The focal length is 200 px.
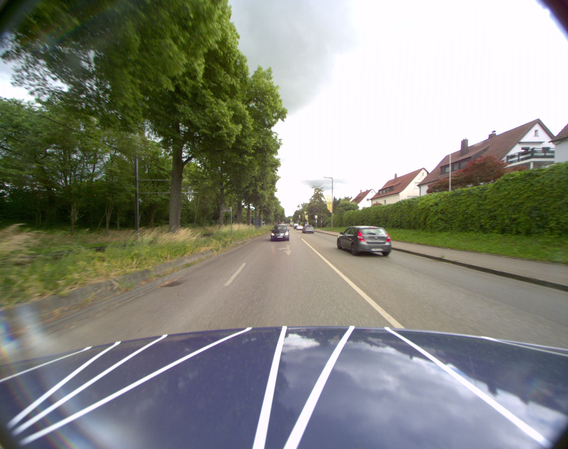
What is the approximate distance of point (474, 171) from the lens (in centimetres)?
1805

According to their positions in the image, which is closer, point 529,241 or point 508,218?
point 529,241

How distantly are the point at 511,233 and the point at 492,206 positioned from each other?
171cm

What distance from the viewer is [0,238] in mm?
3830

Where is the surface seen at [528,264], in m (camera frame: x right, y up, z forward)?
(8.96, -1.39, 7.34)

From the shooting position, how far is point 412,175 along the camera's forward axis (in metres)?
40.6

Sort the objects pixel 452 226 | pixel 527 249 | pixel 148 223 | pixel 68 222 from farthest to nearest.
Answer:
pixel 148 223 → pixel 68 222 → pixel 452 226 → pixel 527 249

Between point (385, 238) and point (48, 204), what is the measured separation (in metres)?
32.1

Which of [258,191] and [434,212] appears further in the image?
[258,191]

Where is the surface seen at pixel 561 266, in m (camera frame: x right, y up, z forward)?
(9.31, -1.32, 6.71)

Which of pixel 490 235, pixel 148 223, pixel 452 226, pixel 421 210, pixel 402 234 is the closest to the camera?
pixel 490 235

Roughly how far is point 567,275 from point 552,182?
511 centimetres

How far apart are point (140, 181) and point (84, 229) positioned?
324 inches

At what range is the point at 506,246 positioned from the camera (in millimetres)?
9402

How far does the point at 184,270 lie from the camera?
710 cm

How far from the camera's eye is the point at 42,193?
16.9m

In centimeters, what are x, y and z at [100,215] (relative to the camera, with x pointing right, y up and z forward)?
(-2179, 130, 2357)

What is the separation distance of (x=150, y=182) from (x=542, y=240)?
125 feet

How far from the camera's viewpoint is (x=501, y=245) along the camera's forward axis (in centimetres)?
954

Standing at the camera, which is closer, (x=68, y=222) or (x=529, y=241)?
(x=529, y=241)

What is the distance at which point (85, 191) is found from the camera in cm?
1819

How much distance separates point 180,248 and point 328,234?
24.2 metres

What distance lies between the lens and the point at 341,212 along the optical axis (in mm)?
40801
